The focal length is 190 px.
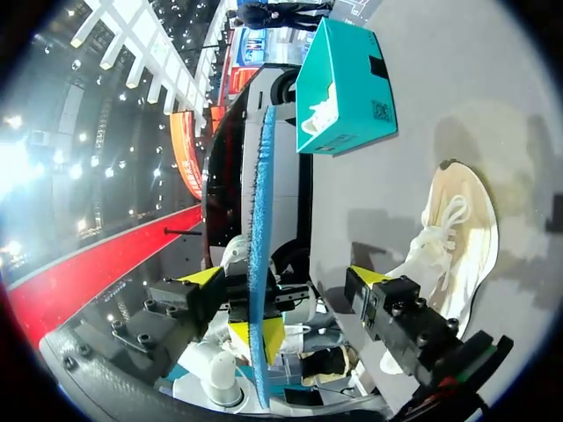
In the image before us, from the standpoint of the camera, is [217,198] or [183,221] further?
[183,221]

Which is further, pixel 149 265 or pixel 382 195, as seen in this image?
pixel 149 265

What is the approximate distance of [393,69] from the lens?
272 millimetres

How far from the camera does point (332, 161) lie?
0.69 metres

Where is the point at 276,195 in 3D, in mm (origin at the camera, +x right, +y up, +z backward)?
(-127, 95, -2649)

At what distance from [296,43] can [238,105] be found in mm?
3496

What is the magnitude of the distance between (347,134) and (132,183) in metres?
5.25

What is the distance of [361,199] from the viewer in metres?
0.48

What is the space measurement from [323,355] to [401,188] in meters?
1.97

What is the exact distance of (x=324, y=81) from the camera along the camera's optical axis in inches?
22.90

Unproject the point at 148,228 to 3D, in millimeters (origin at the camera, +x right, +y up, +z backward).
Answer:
(-3817, -721, -4126)

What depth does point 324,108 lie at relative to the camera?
16.79 inches

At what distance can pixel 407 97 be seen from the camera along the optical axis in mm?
259

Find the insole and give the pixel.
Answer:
(261, 212)

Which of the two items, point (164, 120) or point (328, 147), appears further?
point (164, 120)

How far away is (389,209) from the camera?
0.36m

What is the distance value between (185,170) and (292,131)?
397.3 cm

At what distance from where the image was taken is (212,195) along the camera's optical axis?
8.308 feet
